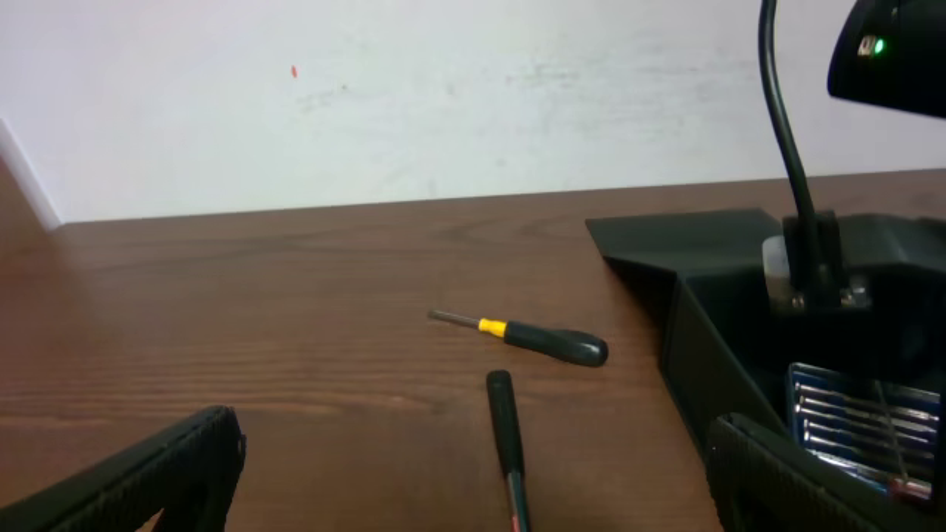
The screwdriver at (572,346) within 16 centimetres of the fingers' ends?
no
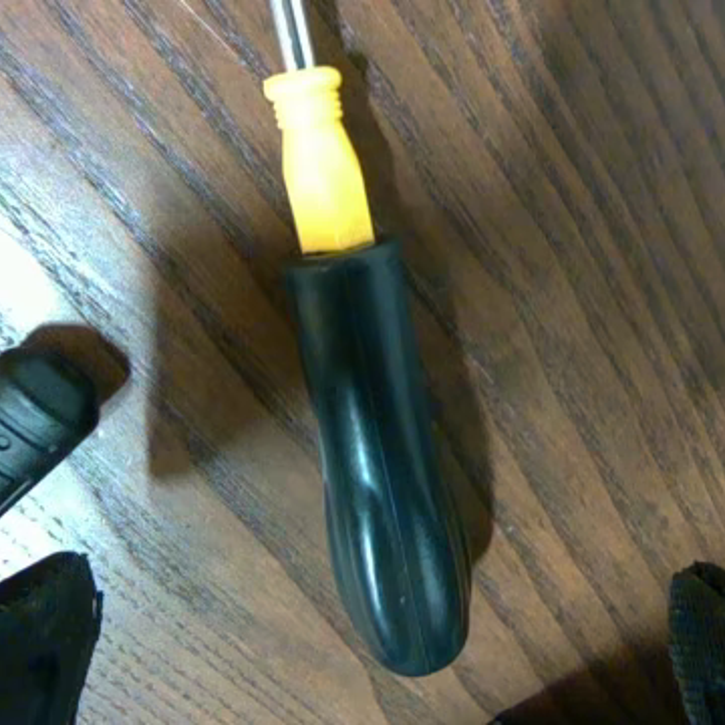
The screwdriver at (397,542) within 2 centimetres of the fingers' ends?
yes
